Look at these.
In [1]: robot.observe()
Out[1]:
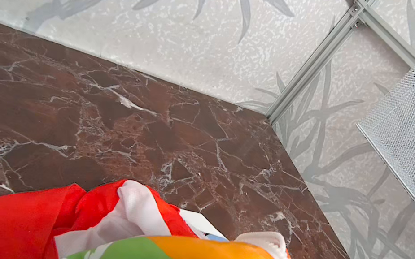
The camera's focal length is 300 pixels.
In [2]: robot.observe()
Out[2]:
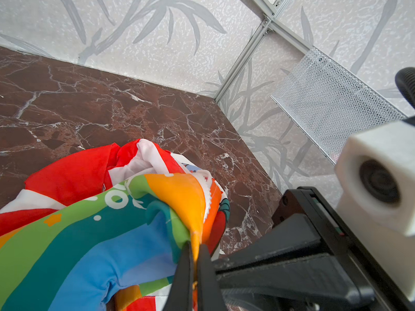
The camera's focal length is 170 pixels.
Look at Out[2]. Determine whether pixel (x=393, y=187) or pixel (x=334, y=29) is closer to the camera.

Pixel (x=393, y=187).

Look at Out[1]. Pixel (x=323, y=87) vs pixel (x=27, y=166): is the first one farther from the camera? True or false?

True.

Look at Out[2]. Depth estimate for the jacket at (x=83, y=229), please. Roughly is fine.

16 centimeters.

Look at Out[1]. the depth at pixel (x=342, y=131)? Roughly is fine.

77 centimeters.

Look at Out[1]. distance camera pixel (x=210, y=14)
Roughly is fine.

68 centimeters.

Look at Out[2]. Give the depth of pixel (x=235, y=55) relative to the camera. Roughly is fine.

79 centimeters.

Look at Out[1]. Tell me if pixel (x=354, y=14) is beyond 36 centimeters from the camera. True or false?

True.

